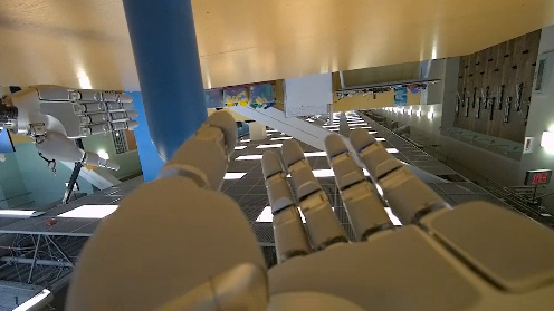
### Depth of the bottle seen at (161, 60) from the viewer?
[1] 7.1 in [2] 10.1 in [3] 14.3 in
2

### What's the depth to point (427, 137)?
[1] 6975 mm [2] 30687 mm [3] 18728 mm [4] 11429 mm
1

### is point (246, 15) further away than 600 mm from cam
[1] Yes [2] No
2

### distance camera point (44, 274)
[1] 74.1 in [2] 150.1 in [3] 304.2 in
2

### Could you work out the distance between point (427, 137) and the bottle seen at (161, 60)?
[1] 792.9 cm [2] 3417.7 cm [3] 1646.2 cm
1

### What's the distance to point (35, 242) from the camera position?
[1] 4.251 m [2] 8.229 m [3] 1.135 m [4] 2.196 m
1

